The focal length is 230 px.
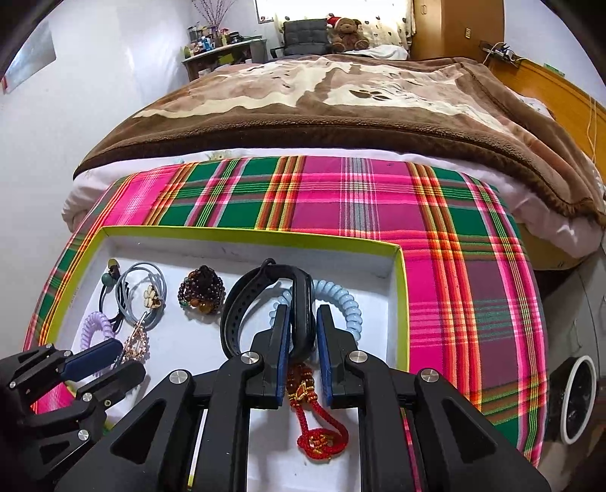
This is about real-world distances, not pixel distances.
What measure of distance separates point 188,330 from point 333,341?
0.344ft

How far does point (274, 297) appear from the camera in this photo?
150 millimetres

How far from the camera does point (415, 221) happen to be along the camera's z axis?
174 millimetres

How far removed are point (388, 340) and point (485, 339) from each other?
73 mm

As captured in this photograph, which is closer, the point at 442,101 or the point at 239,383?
the point at 239,383

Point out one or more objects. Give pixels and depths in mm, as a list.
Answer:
- red knot tassel [322, 435]: 90 mm
- black wristband [265, 302]: 148 mm
- blue coil [341, 299]: 137 mm

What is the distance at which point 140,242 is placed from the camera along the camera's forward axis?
0.18 metres

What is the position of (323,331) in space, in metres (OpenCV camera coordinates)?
(0.010, 0.033, 0.097)

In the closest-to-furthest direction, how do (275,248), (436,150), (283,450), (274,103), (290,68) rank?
(283,450) < (275,248) < (436,150) < (274,103) < (290,68)

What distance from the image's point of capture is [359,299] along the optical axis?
0.471 feet

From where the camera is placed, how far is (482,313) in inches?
4.84

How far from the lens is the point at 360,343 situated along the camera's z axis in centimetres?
12.7

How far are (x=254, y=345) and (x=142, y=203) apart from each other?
0.26 metres

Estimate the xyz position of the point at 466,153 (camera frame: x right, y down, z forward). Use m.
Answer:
(0.265, -0.162, 0.278)

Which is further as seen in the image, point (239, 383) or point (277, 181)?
point (277, 181)

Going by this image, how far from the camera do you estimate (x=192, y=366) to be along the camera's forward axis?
126 mm

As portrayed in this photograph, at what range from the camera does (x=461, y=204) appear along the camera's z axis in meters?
0.18

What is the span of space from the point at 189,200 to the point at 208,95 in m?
0.70
